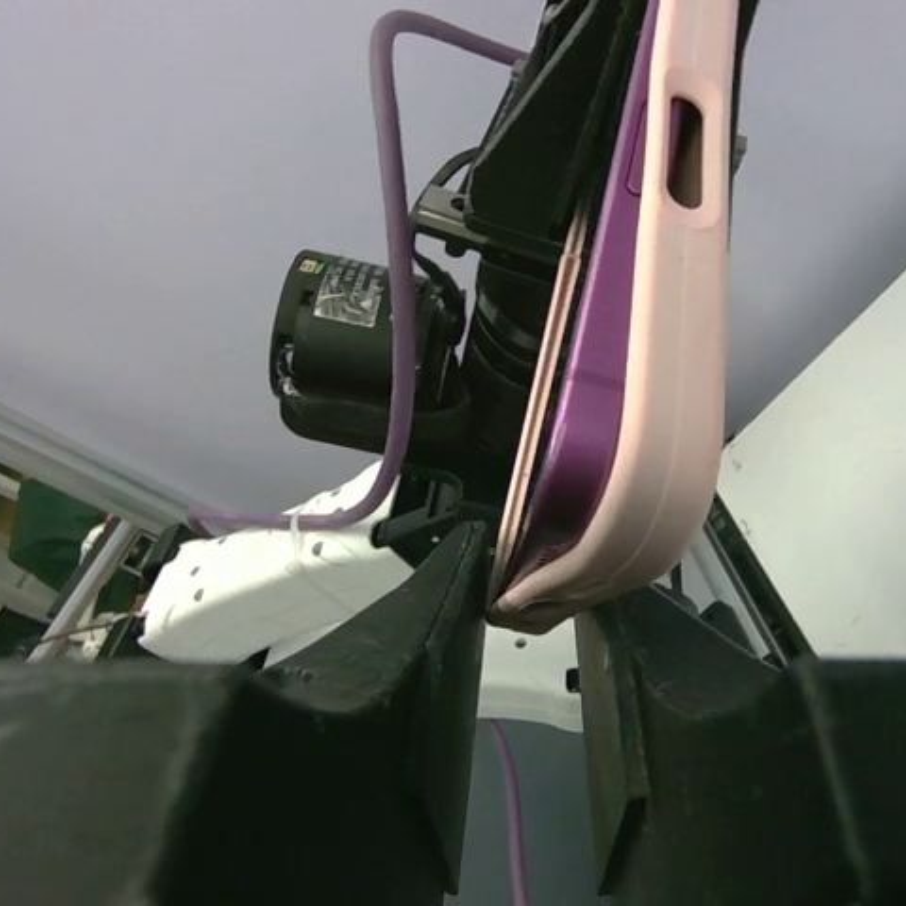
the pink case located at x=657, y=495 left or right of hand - Right.
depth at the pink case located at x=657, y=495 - 7.5cm.
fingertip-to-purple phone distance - 7.4cm.
